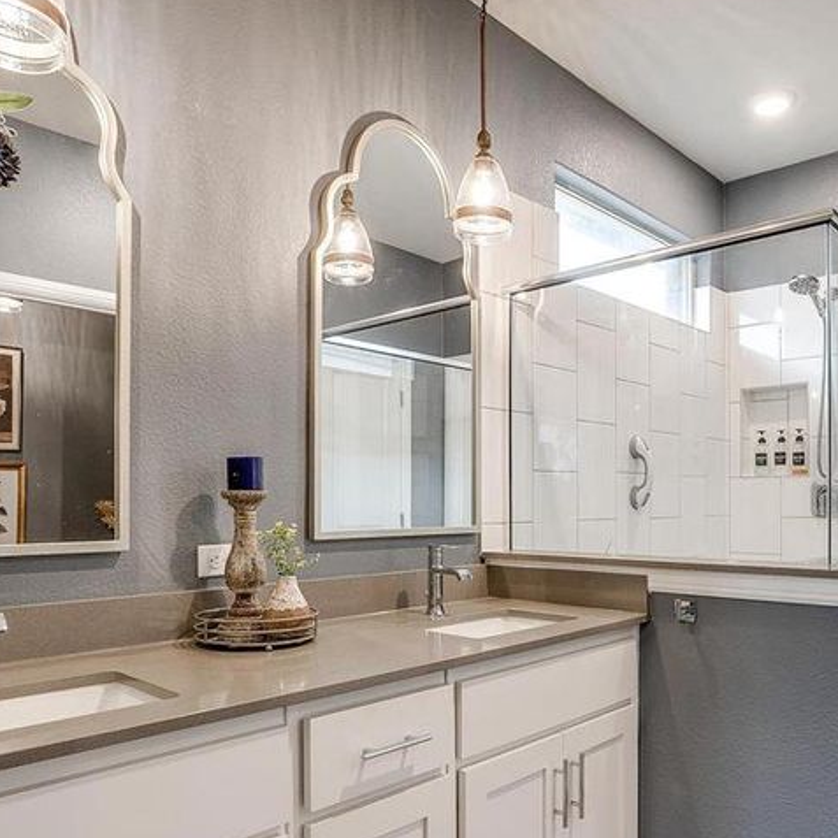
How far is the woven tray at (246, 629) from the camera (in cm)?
164.5
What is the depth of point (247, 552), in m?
1.717
